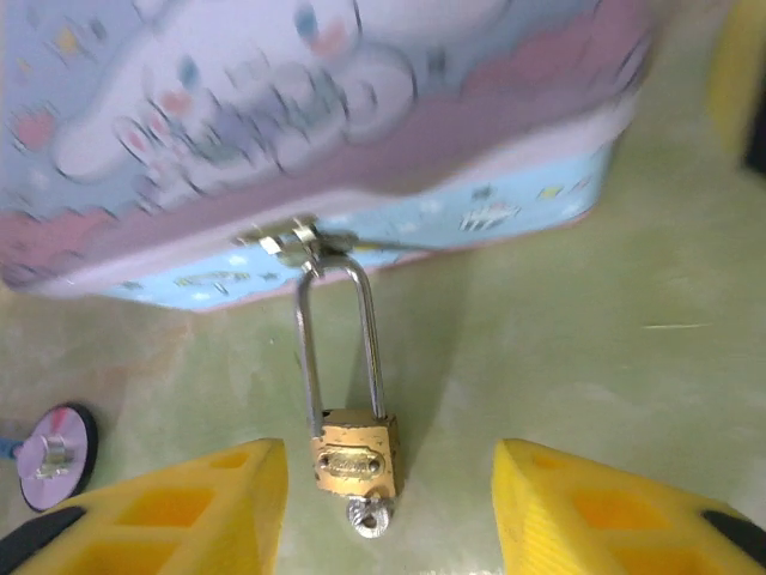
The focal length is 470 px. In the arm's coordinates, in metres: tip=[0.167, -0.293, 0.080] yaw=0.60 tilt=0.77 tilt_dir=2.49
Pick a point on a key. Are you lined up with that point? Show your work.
Key: at (369, 516)
Spot straight below the gripper: (448, 416)
Error right in the picture ~ -0.028 m
Error up in the picture ~ -0.034 m
Picture right, in the arm's axes = (cos(yaw), sin(yaw)) = (cos(0.60), sin(0.60)) = (0.825, 0.565)
Picture up, in the arm's axes = (-sin(yaw), cos(yaw)) = (-0.565, 0.825)
Move = error right * picture right + error up * picture up = -0.028 * (0.825, 0.565) + (-0.034) * (-0.565, 0.825) = (-0.004, -0.044) m
New position = tip + move = (0.167, -0.293) + (-0.004, -0.044) = (0.163, -0.337) m
Length of the move = sqrt((-0.004)**2 + (-0.044)**2) = 0.044 m
Lined up (within 0.02 m)? 0.044 >= 0.02, so no
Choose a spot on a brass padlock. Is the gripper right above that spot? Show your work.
Brass padlock: at (352, 449)
Spot straight below the gripper: (448, 416)
Error right in the picture ~ -0.029 m
Error up in the picture ~ -0.010 m
Picture right, in the arm's axes = (cos(yaw), sin(yaw)) = (cos(0.60), sin(0.60)) = (0.825, 0.565)
Picture up, in the arm's axes = (-sin(yaw), cos(yaw)) = (-0.565, 0.825)
Move = error right * picture right + error up * picture up = -0.029 * (0.825, 0.565) + (-0.010) * (-0.565, 0.825) = (-0.018, -0.025) m
New position = tip + move = (0.167, -0.293) + (-0.018, -0.025) = (0.149, -0.318) m
Length of the move = sqrt((-0.018)**2 + (-0.025)**2) = 0.031 m
Lined up (within 0.02 m)? 0.031 >= 0.02, so no
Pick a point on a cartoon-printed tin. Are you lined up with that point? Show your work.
Cartoon-printed tin: at (299, 108)
Spot straight below the gripper: (448, 416)
Error right in the picture ~ -0.020 m
Error up in the picture ~ 0.072 m
Picture right, in the arm's axes = (cos(yaw), sin(yaw)) = (cos(0.60), sin(0.60)) = (0.825, 0.565)
Picture up, in the arm's axes = (-sin(yaw), cos(yaw)) = (-0.565, 0.825)
Move = error right * picture right + error up * picture up = -0.020 * (0.825, 0.565) + 0.072 * (-0.565, 0.825) = (-0.057, 0.048) m
New position = tip + move = (0.167, -0.293) + (-0.057, 0.048) = (0.110, -0.245) m
Length of the move = sqrt((-0.057)**2 + 0.048**2) = 0.075 m
Lined up (within 0.02 m)? 0.075 >= 0.02, so no
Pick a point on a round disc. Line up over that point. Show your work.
Round disc: at (54, 441)
Spot straight below the gripper: (448, 416)
Error right in the picture ~ -0.172 m
Error up in the picture ~ -0.016 m
Picture right, in the arm's axes = (cos(yaw), sin(yaw)) = (cos(0.60), sin(0.60)) = (0.825, 0.565)
Picture up, in the arm's axes = (-sin(yaw), cos(yaw)) = (-0.565, 0.825)
Move = error right * picture right + error up * picture up = -0.172 * (0.825, 0.565) + (-0.016) * (-0.565, 0.825) = (-0.133, -0.110) m
New position = tip + move = (0.167, -0.293) + (-0.133, -0.110) = (0.034, -0.403) m
Length of the move = sqrt((-0.133)**2 + (-0.110)**2) = 0.173 m
Already lined up (within 0.02 m)? 0.173 >= 0.02, so no
